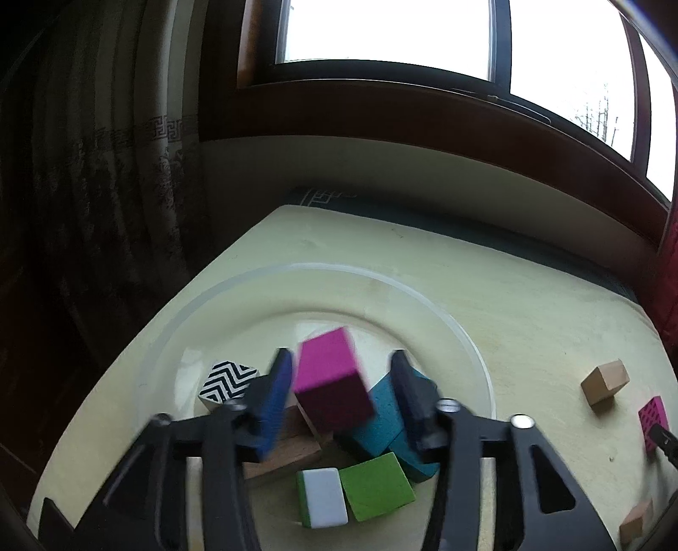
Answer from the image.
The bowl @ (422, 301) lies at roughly 20 cm from the camera.
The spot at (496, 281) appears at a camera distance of 28 cm.
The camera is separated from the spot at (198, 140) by 47 cm.
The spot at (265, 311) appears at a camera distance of 21 cm.
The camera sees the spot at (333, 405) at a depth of 10 cm.
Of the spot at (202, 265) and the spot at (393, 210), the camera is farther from the spot at (202, 265).
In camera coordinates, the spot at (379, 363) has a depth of 19 cm.
